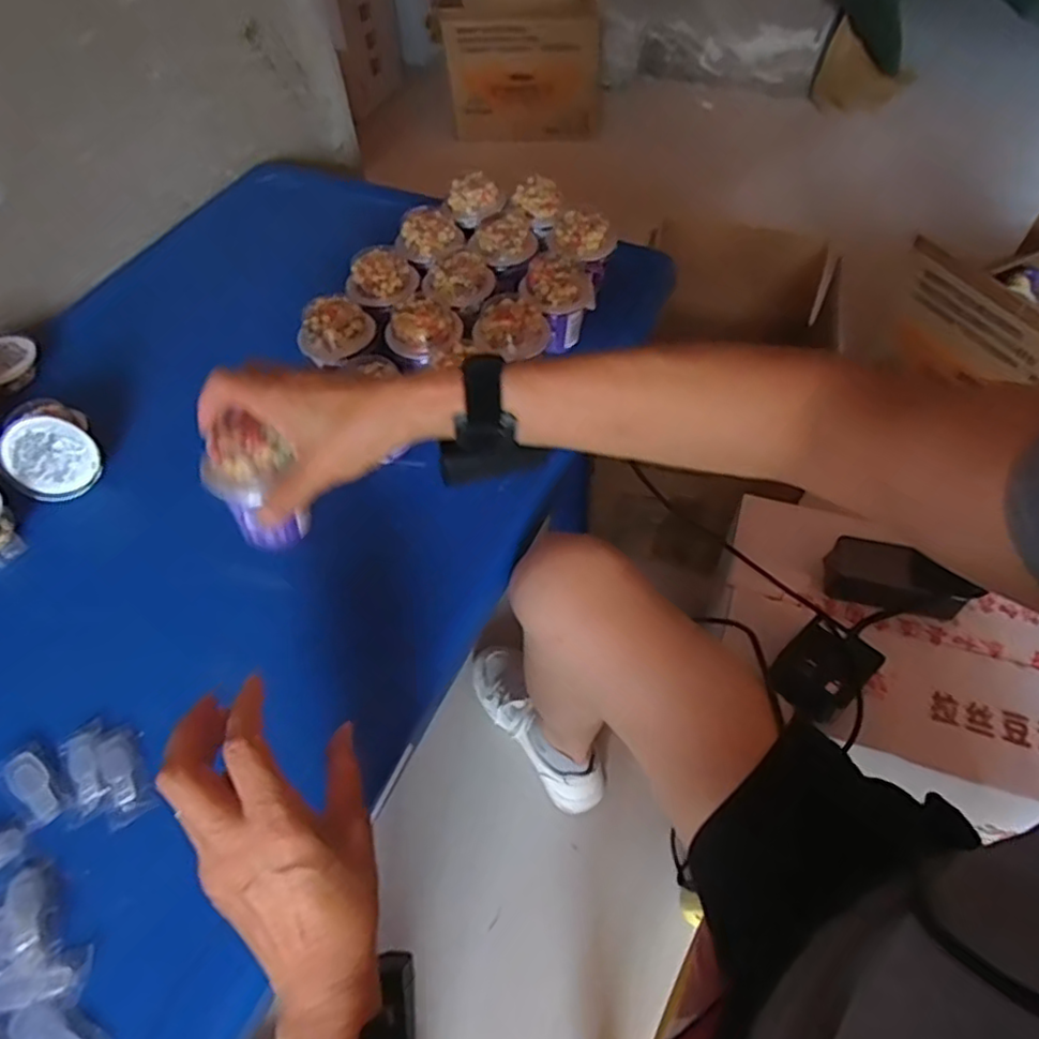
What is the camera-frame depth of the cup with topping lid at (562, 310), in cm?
65.8
